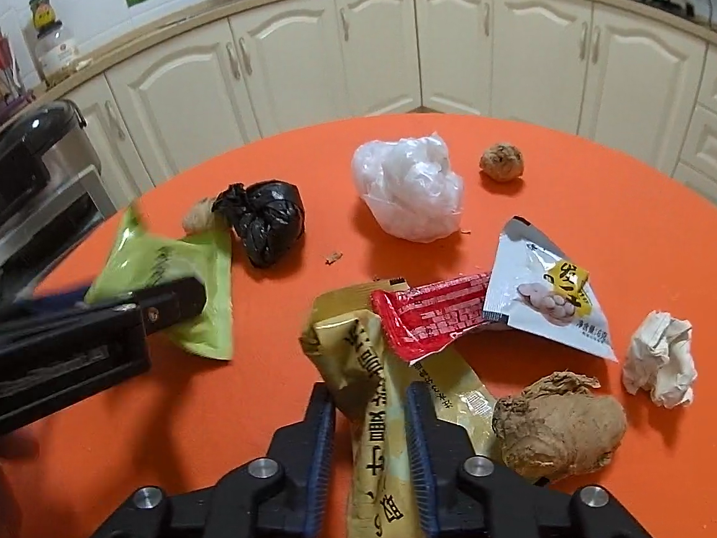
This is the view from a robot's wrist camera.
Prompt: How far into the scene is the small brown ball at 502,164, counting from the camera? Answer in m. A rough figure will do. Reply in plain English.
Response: The camera sees the small brown ball at 502,164 at a depth of 0.20 m.

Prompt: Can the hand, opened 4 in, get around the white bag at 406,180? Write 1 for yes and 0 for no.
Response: 1

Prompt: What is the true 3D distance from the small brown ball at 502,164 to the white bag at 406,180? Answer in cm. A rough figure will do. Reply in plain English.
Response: As the crow flies, the small brown ball at 502,164 to the white bag at 406,180 is 8 cm.

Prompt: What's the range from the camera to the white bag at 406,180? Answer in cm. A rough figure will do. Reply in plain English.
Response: The estimated depth of the white bag at 406,180 from the camera is 16 cm.

